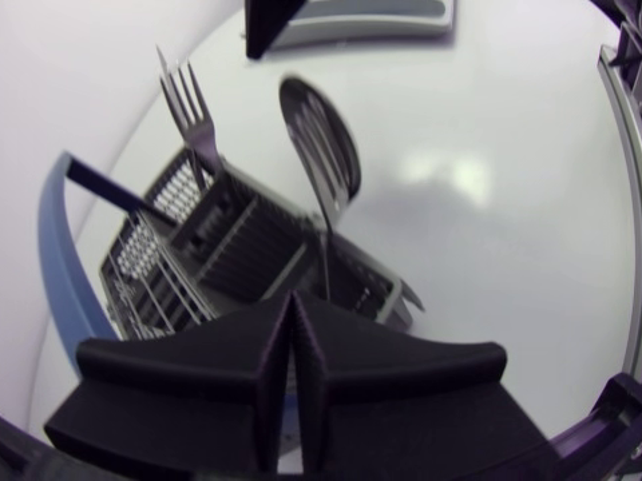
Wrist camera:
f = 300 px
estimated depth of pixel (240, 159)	38.2 centimetres
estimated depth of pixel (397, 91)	32.3 centimetres
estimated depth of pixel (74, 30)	37.0 centimetres
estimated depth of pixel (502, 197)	23.5 centimetres
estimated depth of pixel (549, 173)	22.1 centimetres
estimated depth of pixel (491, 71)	28.1 centimetres
